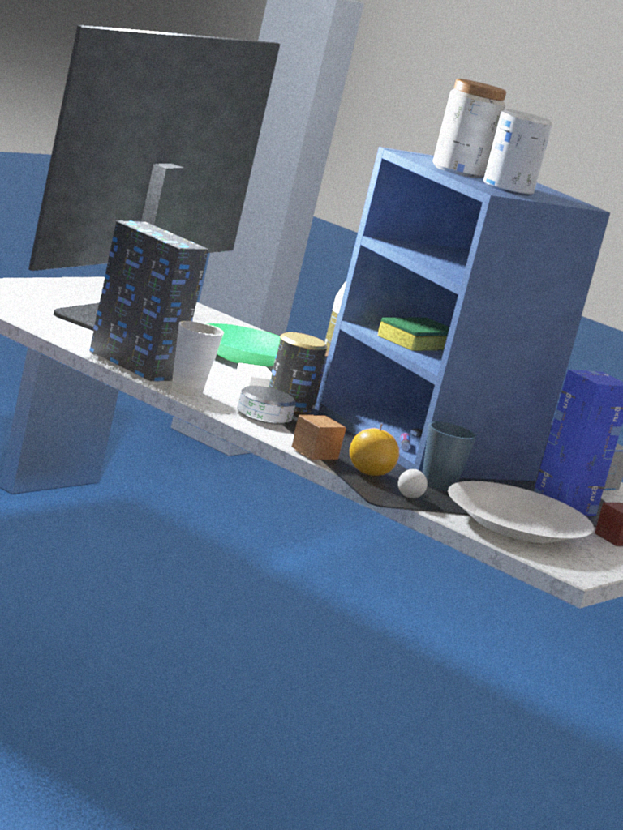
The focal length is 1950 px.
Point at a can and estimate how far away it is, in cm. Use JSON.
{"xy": [517, 152], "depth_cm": 276.2}
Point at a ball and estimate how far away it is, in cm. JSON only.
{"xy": [412, 483], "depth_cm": 267.9}
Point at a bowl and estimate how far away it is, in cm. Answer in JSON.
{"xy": [247, 344], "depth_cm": 330.7}
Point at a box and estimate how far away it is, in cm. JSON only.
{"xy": [253, 375], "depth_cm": 306.3}
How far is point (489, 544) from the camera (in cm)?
259.5
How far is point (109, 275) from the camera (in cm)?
303.0
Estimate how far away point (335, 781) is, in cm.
323.3
